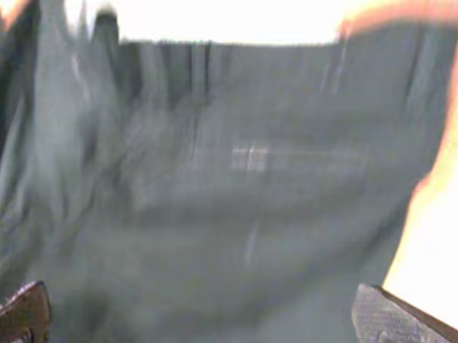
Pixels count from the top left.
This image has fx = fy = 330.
**Question:** Is the dark cloth at 177,177 still farther away than 13 cm along the line the tool tip is pointing? Answer yes or no.
**Answer:** Yes

**Question:** Figure out whether the dark cloth at 177,177 lies left or right of the hand. Reply in plain English.
**Answer:** The dark cloth at 177,177? left.

